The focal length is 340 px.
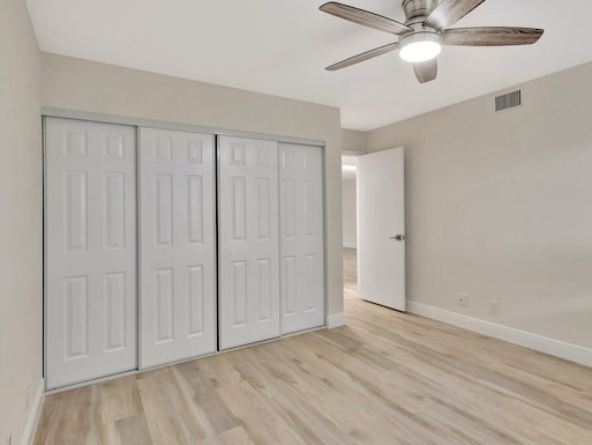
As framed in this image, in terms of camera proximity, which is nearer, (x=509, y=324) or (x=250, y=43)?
(x=250, y=43)

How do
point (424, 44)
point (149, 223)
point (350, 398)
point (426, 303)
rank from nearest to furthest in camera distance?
point (424, 44) → point (350, 398) → point (149, 223) → point (426, 303)

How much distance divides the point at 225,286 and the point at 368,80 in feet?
7.72

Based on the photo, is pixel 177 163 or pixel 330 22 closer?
pixel 330 22

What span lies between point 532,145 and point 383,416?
9.05 ft

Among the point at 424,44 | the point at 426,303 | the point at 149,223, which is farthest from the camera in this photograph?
the point at 426,303

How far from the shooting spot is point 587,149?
2.70 meters

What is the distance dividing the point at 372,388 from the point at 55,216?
2683 millimetres

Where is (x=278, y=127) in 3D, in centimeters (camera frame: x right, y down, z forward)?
(-17, -98, 354)

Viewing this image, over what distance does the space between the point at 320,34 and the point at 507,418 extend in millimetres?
2787

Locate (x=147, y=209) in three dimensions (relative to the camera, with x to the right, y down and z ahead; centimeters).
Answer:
(-125, -11, 297)

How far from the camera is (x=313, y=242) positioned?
12.5 ft

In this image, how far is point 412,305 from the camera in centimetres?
436

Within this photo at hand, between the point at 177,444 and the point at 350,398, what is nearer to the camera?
the point at 177,444

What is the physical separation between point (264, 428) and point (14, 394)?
1.30 meters

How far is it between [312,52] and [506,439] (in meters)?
2.85

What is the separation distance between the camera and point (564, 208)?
287 centimetres

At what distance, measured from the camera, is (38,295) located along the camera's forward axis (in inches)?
97.7

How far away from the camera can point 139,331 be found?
2.95 metres

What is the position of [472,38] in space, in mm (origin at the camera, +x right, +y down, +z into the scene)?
(1022, -1059, 1883)

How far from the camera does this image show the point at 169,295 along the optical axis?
3.06 metres

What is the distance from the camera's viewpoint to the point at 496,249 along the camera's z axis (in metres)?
3.42

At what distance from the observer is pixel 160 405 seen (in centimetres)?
243
